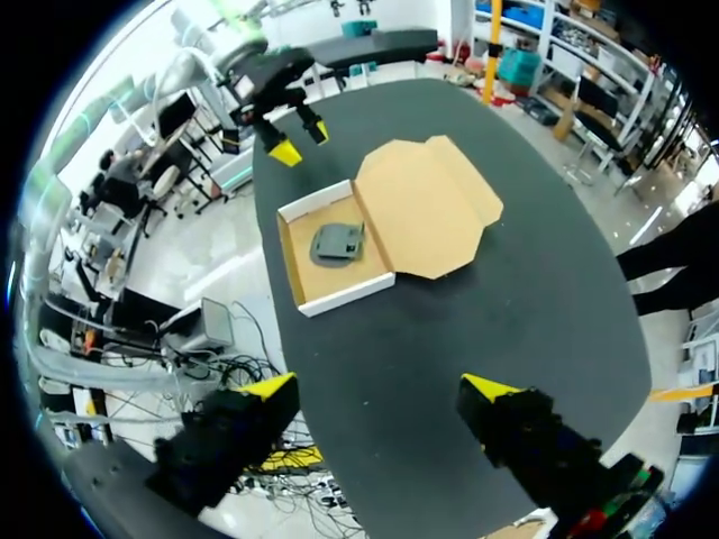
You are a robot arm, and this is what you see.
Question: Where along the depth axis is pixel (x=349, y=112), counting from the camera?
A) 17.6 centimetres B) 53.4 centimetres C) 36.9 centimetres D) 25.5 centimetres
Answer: B

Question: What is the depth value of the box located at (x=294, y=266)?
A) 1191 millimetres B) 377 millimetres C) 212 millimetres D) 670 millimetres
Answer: B

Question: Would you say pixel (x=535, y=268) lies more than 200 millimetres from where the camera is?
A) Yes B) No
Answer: A

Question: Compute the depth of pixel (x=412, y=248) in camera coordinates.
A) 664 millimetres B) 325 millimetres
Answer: B

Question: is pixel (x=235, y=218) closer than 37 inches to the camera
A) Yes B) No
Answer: B

